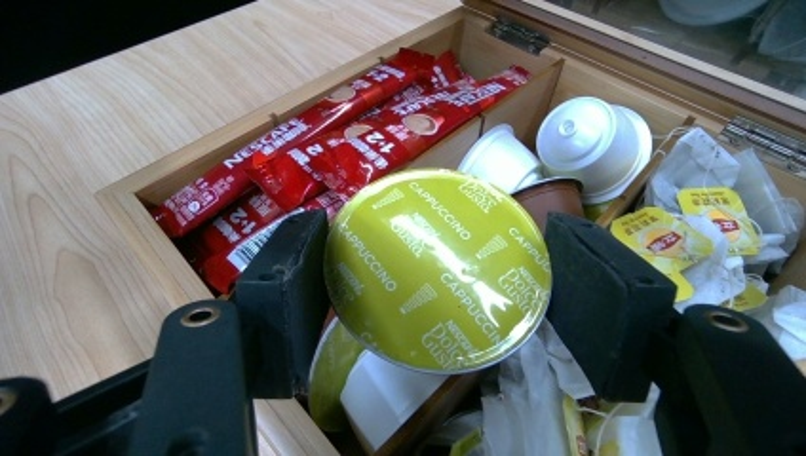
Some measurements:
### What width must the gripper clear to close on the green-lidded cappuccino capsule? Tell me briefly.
roughly 4.6 centimeters

